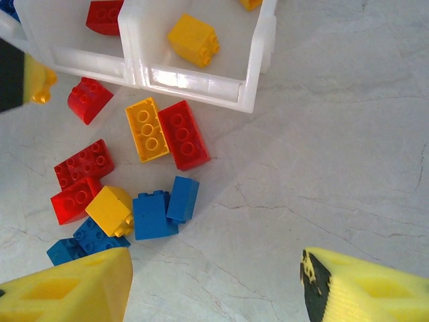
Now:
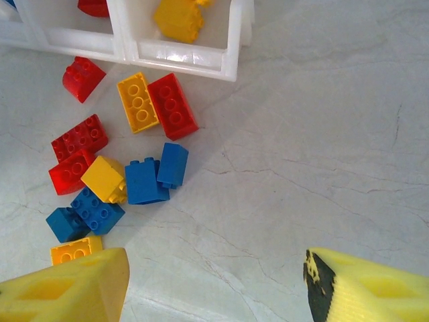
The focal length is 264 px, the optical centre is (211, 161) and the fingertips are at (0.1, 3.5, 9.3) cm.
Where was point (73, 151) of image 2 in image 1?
[77, 179]
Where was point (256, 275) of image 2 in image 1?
[269, 319]
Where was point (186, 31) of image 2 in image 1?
[199, 57]
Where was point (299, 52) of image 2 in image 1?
[319, 83]
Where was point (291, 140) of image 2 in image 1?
[308, 176]
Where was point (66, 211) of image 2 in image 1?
[69, 243]
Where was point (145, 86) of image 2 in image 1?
[156, 113]
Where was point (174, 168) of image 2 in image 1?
[185, 203]
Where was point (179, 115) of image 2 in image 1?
[190, 146]
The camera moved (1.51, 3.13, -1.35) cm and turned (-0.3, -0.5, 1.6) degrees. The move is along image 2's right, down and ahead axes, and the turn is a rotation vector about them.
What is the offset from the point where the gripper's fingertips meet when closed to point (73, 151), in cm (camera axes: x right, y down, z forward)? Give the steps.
Same point in image 1: (77, 179)
Lens distortion: small
Corrected for the turn = (77, 179) rotated by (0.3, 0.5, -1.6) degrees = (80, 181)
Parallax in y = 181 - 151 = 30 px
Pixels from centre = 181 - 161 = 20 px
Depth = (focal length · move down - pixels from centre · move ahead) / parallax = (264 · 3.13 - 20 · (-1.35)) / 30 = (826.32 - (-27)) / 30 = 853.32 / 30 = 28.4 cm
Right of the camera ≈ -15.0 cm
Down from the camera ≈ -1.1 cm
From the fingertips = (right, down, depth) - fingertips = (-15.0, -1.1, 28.4) - (0.1, 3.5, 9.3) = (-15.1, -4.6, 19.1) cm
Between the fingers? no
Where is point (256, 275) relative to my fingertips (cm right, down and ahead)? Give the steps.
Same point in image 1: (269, 319)
Lens distortion: small
Corrected for the turn = (269, 319) rotated by (0.3, 0.5, -1.6) degrees = (276, 316)
Parallax in y = 316 - 275 = 41 px
Pixels from centre = 316 - 161 = 155 px
Depth = (focal length · move down - pixels from centre · move ahead) / parallax = (264 · 3.13 - 155 · (-1.35)) / 41 = (826.32 - (-209.25)) / 41 = 1035.57 / 41 = 25.3 cm
Right of the camera = (x - centre x) · depth / focal length = (256 - 211) · 25.3 / 264 = 4.3 cm
Down from the camera = (y - centre y) · depth / focal length = (275 - 161) · 25.3 / 264 = 10.9 cm
From the fingertips = (right, down, depth) - fingertips = (4.3, 10.9, 25.3) - (0.1, 3.5, 9.3) = (4.2, 7.4, 16.0) cm
Between the fingers? no
